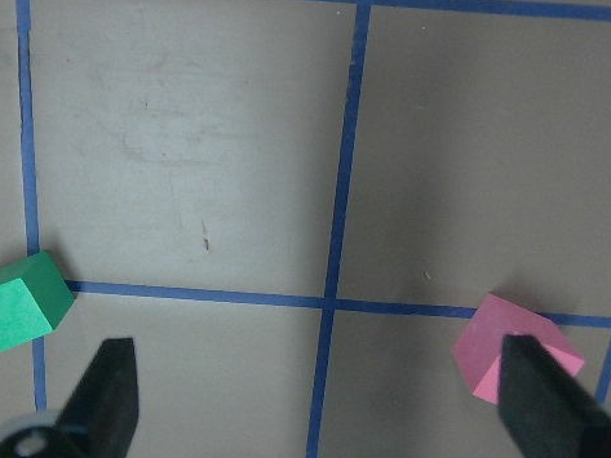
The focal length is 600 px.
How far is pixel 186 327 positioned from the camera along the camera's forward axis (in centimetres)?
50.3

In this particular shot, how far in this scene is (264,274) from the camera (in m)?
0.488

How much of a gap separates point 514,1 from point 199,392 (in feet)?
1.301

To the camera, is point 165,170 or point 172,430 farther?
point 172,430

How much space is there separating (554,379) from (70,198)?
412mm

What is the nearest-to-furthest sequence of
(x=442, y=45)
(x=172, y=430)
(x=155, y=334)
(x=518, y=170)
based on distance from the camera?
(x=442, y=45), (x=518, y=170), (x=155, y=334), (x=172, y=430)

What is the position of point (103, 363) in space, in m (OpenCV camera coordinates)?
(-0.043, 0.029, 0.128)

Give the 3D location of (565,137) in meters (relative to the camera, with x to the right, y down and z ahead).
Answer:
(0.192, -0.068, 0.456)

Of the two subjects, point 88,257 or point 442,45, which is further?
point 88,257

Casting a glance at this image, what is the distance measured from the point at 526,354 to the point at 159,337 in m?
0.414

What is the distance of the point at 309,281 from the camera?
492mm

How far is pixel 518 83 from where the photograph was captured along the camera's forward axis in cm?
44.0

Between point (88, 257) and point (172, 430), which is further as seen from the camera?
point (172, 430)

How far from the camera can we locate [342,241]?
0.480 metres

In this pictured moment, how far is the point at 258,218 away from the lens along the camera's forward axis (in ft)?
1.544

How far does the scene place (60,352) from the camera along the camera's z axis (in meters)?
0.508

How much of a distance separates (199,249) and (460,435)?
285mm

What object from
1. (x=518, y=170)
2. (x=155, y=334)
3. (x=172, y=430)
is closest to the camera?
(x=518, y=170)

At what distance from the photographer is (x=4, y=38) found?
0.415m

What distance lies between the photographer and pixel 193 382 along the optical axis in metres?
0.522

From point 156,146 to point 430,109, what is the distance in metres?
0.205

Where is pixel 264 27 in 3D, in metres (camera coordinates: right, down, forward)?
(-0.029, -0.142, 0.419)

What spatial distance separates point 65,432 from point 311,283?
0.388 meters
